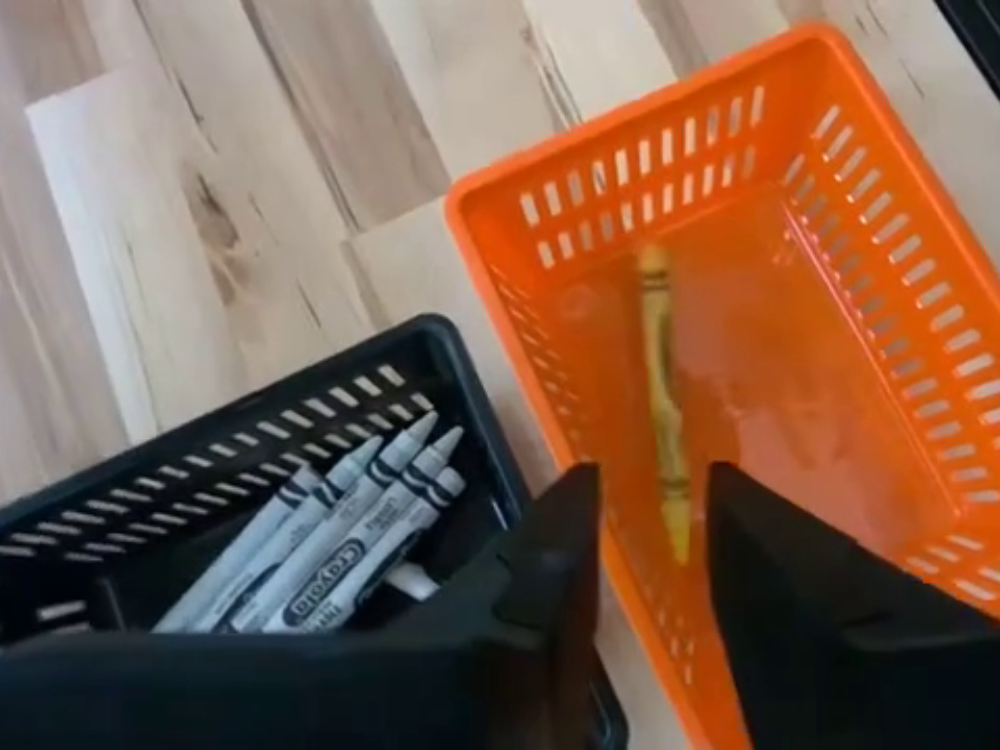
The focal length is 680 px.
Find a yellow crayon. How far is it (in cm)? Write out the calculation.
Location: (653, 263)
Edges: (650, 244), (680, 562)
Apparent span = √((680 − 650)² + (562 − 244)²) = 319 px
Actual span ≈ 9.8 cm
Distance from the camera = focal length × actual span ÷ apparent span = 680 × 9.8 ÷ 319 = 20.9 cm
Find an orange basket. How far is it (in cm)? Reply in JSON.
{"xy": [865, 382], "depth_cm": 20.9}
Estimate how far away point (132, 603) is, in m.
0.206
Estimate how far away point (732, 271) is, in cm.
21.7
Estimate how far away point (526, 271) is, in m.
0.205
